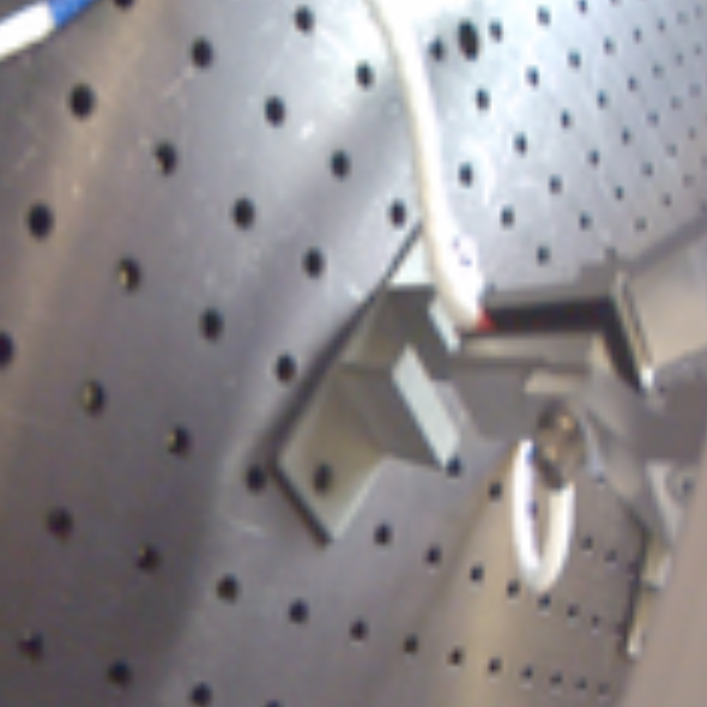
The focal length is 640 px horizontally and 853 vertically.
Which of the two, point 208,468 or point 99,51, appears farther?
point 208,468

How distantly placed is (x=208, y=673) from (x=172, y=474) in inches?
1.78

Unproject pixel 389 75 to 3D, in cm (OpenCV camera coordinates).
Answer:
(1.2, -6.8, 19.9)

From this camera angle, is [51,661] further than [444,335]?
No

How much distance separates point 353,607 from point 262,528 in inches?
1.60

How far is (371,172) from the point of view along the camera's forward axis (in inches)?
7.72

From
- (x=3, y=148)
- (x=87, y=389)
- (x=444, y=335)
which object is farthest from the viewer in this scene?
(x=444, y=335)

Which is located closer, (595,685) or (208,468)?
(208,468)

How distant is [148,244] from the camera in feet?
0.505

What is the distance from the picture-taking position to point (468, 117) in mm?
222

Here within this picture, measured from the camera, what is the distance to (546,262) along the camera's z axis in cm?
25.3

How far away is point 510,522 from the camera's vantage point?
0.243m

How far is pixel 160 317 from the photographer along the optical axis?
15.7 centimetres

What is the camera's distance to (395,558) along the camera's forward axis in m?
0.207

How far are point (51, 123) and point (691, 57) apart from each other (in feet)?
1.220

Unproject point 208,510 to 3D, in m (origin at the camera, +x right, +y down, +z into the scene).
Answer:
(-0.039, 0.032, 0.166)

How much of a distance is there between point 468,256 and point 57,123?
5.33 inches

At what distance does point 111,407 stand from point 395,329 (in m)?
0.084

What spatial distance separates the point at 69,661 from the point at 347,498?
88 millimetres

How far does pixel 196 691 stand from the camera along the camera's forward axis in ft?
0.564

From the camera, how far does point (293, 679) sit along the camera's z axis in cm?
18.4

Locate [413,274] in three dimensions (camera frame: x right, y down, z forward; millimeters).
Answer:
(19, -19, 202)

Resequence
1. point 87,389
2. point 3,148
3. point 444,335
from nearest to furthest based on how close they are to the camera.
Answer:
point 3,148
point 87,389
point 444,335
